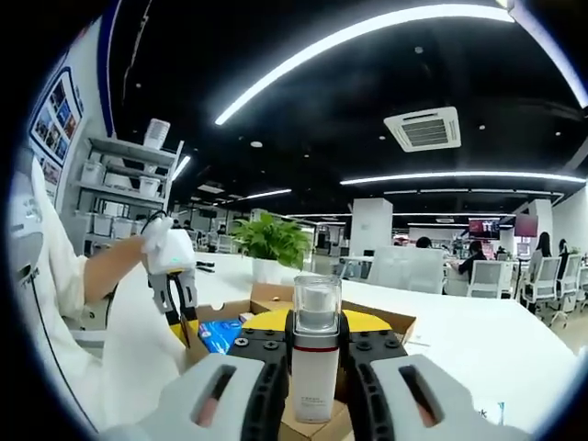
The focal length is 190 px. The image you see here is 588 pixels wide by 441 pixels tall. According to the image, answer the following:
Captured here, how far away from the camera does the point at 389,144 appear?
2698 mm

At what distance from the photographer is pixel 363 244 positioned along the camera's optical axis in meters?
5.043

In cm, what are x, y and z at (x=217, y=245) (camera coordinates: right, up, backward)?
(-250.9, -61.0, -482.9)

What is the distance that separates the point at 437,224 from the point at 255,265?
512.7 centimetres

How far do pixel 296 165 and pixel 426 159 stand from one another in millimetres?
2585

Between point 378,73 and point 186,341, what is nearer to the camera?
point 186,341

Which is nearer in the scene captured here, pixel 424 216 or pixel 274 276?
pixel 274 276

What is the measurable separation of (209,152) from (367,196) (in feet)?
13.666

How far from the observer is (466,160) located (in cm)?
234.6

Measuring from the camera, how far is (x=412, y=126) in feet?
6.354

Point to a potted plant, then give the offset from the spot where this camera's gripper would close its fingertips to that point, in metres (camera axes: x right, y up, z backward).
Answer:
(273, 241), offset (-0.166, -0.021, -0.687)

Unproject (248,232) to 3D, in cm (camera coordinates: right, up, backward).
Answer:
(-27.3, -4.3, -83.8)

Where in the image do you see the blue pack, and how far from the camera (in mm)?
(218, 335), 241 mm

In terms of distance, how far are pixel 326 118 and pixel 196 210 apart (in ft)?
14.759

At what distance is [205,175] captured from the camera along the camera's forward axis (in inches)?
177.76

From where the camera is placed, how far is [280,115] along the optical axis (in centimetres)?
245.5

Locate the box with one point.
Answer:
(390, 321)

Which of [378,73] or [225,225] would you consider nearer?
[378,73]

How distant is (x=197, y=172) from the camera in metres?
4.329

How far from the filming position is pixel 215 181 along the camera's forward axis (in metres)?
4.853

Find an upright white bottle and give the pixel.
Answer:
(315, 378)
